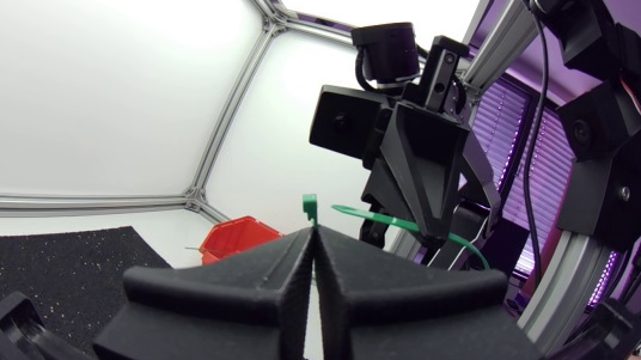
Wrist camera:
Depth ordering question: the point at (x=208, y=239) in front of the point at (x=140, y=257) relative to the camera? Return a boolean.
False
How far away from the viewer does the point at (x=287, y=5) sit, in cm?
76.5
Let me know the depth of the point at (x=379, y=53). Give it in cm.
20.5
